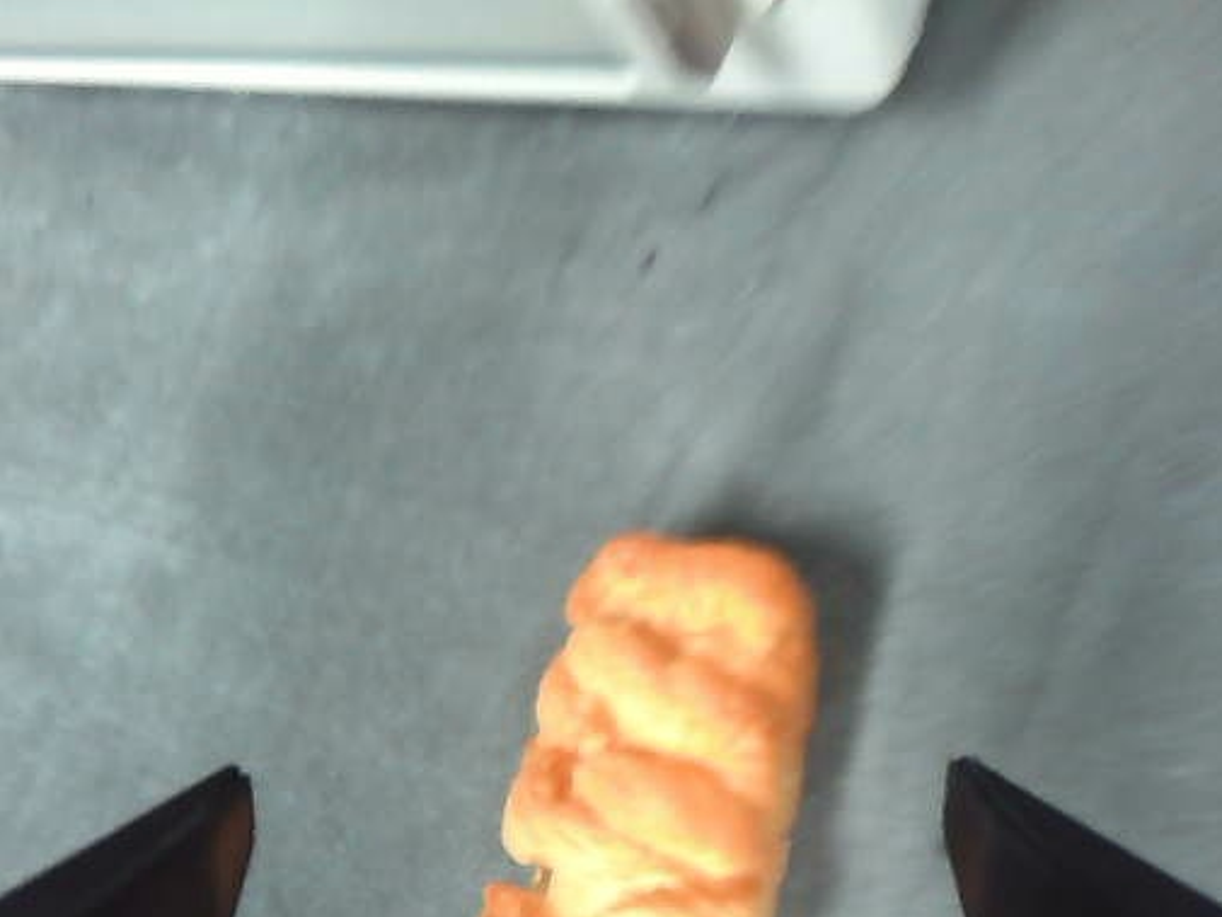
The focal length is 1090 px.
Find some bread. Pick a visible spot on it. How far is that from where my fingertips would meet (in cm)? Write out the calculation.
Where the fingertips would meet: pixel (606, 798), depth ≈ 12.3 cm
Bread: pixel (659, 794), depth ≈ 20.6 cm
Ahead = object depth - fingertip depth = 20.6 - 12.3 = 8.3 cm
Right of the fingertips ≈ 1.1 cm
Down from the fingertips ≈ 1.9 cm
Total distance = √(ahead² + right² + down²) = √(8.3² + 1.1² + 1.9²) = 8.6 cm
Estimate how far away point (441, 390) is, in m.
0.306
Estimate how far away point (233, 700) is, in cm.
30.4
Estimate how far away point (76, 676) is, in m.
0.328
